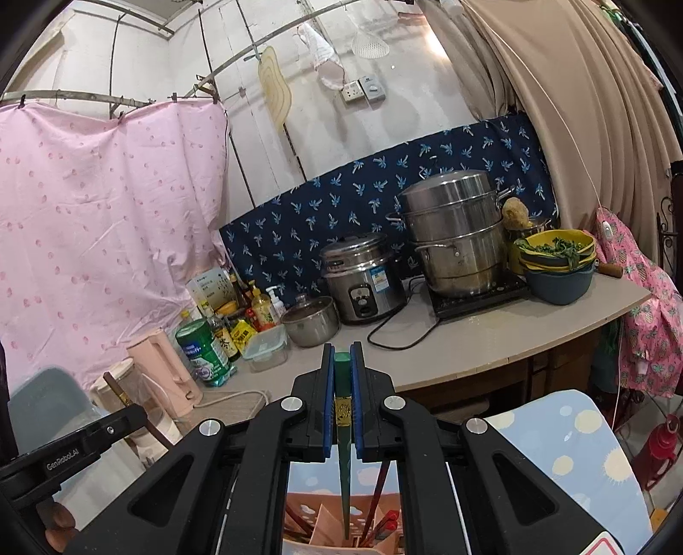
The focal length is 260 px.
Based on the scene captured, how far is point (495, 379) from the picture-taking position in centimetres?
59.3

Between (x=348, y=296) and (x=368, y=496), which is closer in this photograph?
(x=368, y=496)

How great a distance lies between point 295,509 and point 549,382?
756 millimetres

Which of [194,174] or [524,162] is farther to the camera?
[194,174]

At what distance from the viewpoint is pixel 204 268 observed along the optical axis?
107.1 cm

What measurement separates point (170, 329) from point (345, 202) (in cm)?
81.8

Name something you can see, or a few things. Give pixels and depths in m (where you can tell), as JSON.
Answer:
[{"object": "rice cooker", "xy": [363, 278], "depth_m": 0.790}, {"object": "pink kettle", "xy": [164, 372], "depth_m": 0.563}, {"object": "pinkish holder", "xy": [325, 525]}, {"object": "stacked steel steamer", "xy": [457, 231], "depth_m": 0.599}, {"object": "green chopstick", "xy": [342, 384]}, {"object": "grey counter", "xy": [534, 333], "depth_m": 0.474}]

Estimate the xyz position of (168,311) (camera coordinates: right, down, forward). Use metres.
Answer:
(-0.633, 0.089, 0.807)

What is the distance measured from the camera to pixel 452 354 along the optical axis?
541 mm

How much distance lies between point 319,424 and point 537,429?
42.7 cm

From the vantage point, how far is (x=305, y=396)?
0.280 feet

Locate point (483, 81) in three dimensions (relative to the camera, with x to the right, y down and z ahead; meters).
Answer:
(0.564, -0.827, 0.708)

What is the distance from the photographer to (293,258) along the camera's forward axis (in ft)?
3.774

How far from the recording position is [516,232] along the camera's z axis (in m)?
0.690

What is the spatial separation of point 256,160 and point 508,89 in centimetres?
117.4

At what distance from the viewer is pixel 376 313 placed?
0.813 meters

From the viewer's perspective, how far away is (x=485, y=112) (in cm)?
80.8

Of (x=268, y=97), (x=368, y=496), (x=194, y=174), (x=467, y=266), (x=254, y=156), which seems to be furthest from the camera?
(x=254, y=156)
